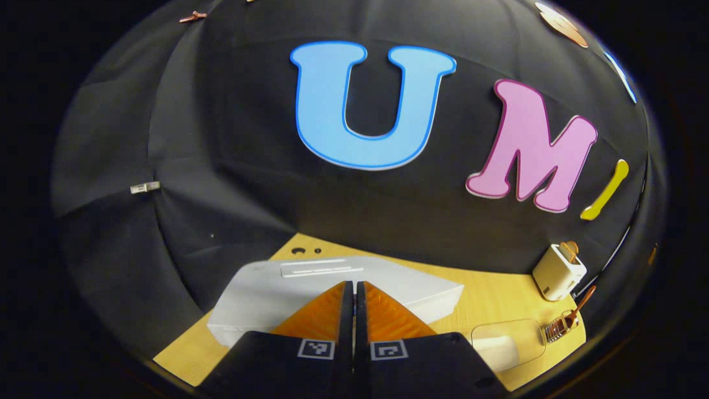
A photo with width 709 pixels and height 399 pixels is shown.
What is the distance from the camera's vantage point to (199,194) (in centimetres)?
55.7

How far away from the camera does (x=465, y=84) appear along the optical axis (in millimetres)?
301

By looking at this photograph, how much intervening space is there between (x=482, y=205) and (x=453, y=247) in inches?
6.82

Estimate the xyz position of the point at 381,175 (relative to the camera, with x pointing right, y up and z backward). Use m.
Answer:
(0.061, 0.062, -0.457)

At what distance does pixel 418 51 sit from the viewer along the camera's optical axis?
288 millimetres

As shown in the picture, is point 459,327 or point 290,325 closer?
point 290,325

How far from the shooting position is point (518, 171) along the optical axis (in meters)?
0.36

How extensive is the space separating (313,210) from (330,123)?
281mm

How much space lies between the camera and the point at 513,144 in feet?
1.08

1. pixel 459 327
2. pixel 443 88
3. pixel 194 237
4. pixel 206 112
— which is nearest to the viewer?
pixel 443 88

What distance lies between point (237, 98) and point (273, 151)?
19.8cm

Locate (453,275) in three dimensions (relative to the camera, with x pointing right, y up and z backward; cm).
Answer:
(31.6, -27.6, -56.4)

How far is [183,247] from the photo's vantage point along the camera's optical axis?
21.23 inches

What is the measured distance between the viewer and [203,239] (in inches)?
23.82

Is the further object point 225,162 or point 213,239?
point 213,239

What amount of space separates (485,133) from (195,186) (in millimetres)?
832

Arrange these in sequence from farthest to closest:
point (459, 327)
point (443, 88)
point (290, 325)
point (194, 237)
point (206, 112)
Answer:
point (194, 237)
point (206, 112)
point (459, 327)
point (443, 88)
point (290, 325)

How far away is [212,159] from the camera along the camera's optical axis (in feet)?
1.76

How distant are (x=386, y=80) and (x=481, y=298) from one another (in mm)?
696

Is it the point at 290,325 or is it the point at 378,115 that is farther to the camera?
the point at 378,115

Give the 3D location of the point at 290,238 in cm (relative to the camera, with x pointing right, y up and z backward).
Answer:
(-22.9, -15.8, -70.6)

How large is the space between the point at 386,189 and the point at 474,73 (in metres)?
0.36

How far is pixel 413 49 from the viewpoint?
0.29 m
